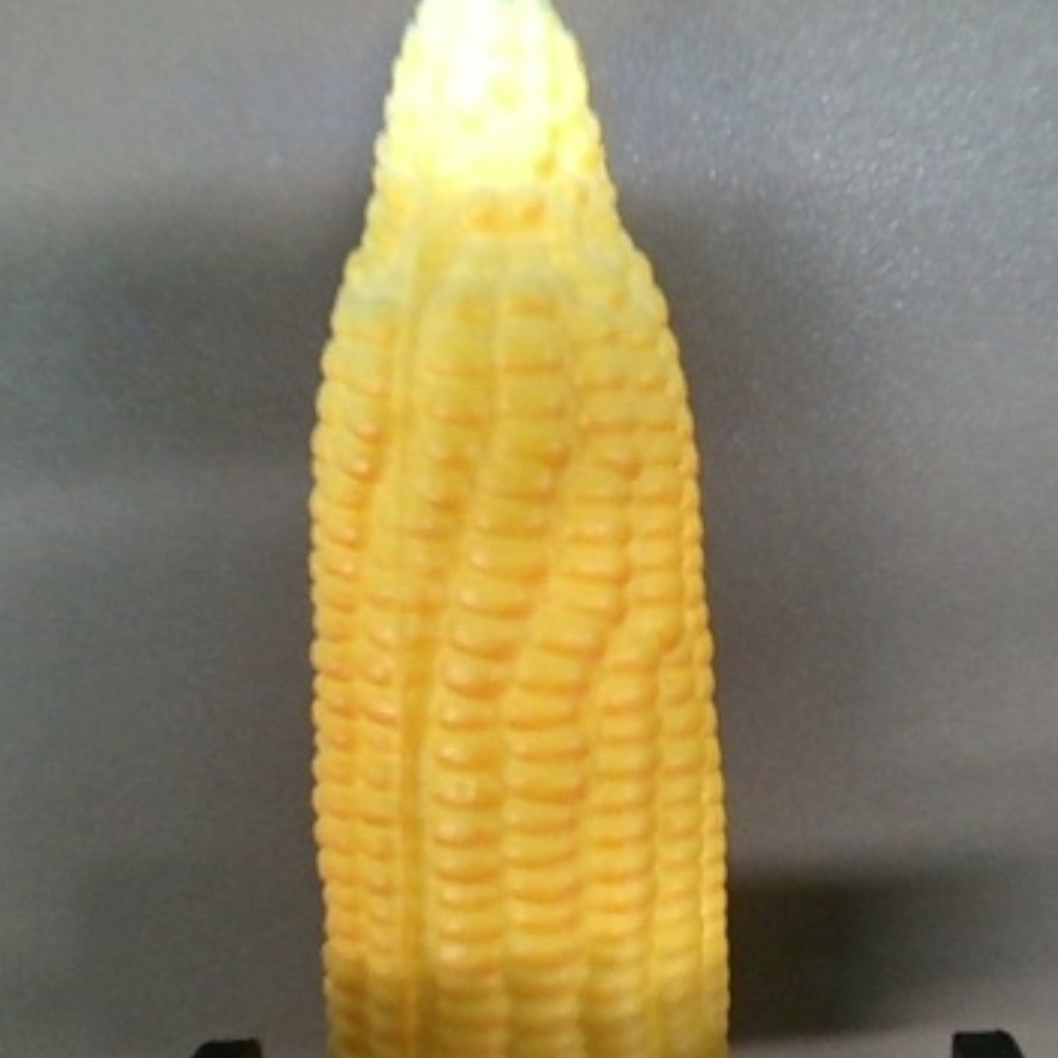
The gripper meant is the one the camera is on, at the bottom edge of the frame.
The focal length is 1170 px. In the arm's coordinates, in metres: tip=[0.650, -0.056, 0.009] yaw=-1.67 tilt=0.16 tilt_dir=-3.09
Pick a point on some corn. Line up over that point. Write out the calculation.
Corn: pixel (518, 767)
Spot straight below the gripper: (613, 1053)
Offset right in the picture ≈ -0.007 m
Offset up in the picture ≈ 0.055 m
Picture right, in the arm's axes = (cos(yaw), sin(yaw)) = (cos(-1.67), sin(-1.67)) = (-0.099, -0.995)
Picture up, in the arm's axes = (-sin(yaw), cos(yaw)) = (0.995, -0.099)
Move = offset right × picture right + offset up × picture up = -0.007 × (-0.099, -0.995) + 0.055 × (0.995, -0.099) = (0.055, 0.002) m
Target = tip + move = (0.650, -0.056) + (0.055, 0.002) = (0.705, -0.054) m
Distance to move = √(0.055² + 0.002²) = 0.055 m
Lined up before the move (within 0.02 m)? 0.055 ≥ 0.02, so no
